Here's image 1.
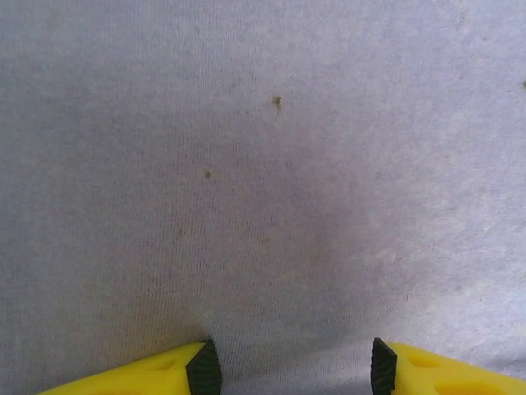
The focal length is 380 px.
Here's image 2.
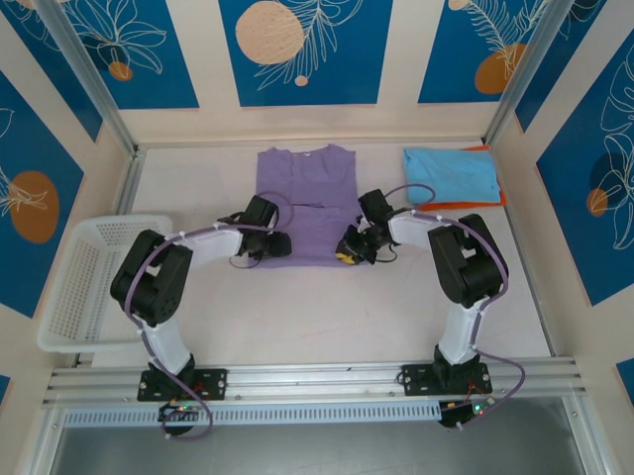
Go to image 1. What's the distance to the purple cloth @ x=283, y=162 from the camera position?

9.3 cm

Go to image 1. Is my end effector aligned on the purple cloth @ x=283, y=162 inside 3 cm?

nope

